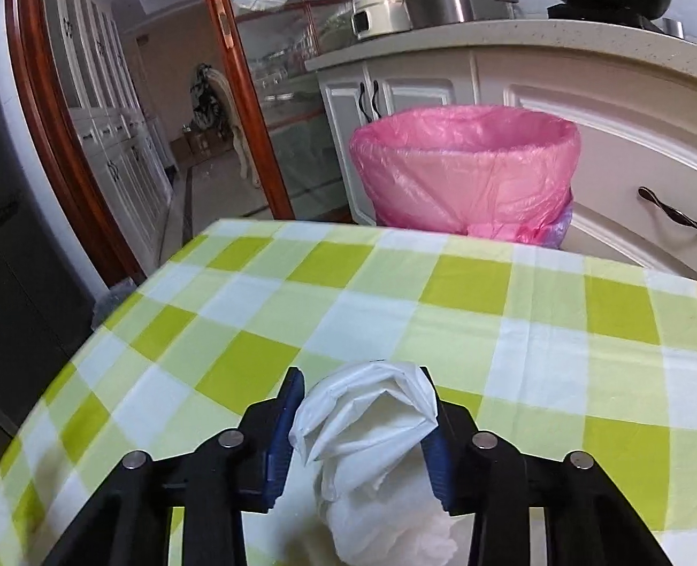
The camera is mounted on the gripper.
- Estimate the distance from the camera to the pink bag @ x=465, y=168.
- 233 millimetres
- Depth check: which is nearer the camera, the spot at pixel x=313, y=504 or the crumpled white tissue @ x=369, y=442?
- the crumpled white tissue @ x=369, y=442
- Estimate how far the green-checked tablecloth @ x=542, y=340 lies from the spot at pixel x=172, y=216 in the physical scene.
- 2930 millimetres
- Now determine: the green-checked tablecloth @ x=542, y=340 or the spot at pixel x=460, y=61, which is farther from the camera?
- the spot at pixel x=460, y=61
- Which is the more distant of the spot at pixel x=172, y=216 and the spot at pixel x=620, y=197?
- the spot at pixel x=172, y=216
